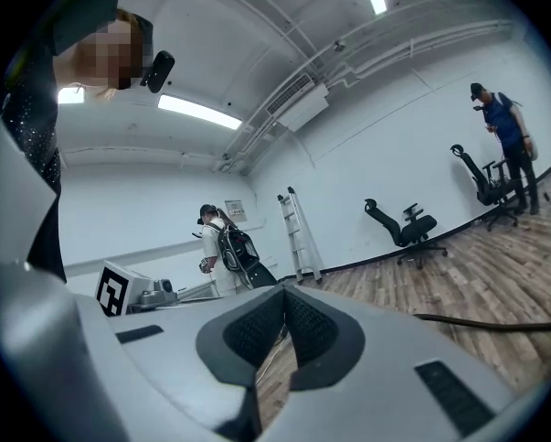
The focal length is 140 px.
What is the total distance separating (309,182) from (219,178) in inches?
84.77

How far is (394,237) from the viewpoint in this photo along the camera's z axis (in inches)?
58.59

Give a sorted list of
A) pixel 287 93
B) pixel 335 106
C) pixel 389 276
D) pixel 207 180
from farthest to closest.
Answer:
pixel 207 180, pixel 335 106, pixel 287 93, pixel 389 276

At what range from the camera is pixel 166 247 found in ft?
6.645

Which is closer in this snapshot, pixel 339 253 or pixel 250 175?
pixel 339 253

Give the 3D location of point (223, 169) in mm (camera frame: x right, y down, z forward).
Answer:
(-1325, -1293, 3294)

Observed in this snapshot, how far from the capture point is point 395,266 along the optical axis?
5.045 ft

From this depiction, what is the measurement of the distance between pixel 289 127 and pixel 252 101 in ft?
2.896

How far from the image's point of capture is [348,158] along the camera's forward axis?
7.003ft

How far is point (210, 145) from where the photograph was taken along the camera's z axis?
2.688 metres

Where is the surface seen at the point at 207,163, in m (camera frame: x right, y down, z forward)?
(-1.591, -1.345, 2.952)

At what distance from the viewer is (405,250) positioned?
5.526 ft

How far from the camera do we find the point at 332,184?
240.8 cm

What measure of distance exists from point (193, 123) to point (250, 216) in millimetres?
2412

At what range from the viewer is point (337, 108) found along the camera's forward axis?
2.066 meters

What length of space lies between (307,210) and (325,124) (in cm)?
178.3

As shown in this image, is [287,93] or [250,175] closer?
[287,93]

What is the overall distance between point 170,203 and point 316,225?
287.8cm

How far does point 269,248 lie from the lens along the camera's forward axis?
364.2 centimetres

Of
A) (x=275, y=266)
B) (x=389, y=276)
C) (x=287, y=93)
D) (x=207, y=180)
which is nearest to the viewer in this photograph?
(x=389, y=276)

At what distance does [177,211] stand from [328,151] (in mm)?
3063

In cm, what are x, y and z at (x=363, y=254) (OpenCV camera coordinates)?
(156.8, 60.8, 216.8)

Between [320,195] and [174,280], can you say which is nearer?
[174,280]
